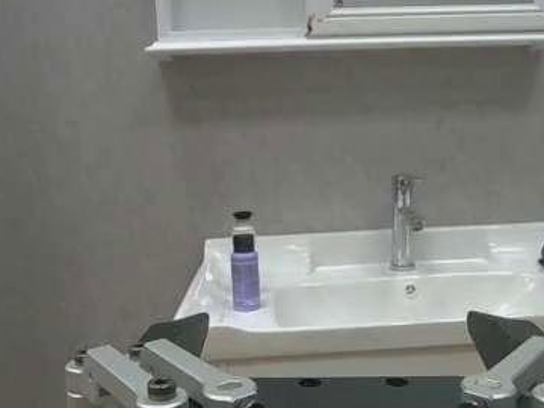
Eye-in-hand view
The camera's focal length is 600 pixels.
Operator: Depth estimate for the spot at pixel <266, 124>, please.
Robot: About 0.748m.
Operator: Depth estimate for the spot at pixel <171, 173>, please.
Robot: About 0.750m.
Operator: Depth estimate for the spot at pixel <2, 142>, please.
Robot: About 0.739m.
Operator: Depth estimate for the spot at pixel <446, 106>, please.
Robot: About 0.742m.
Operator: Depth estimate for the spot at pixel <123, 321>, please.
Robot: About 0.770m.
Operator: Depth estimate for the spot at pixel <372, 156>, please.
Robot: About 0.751m.
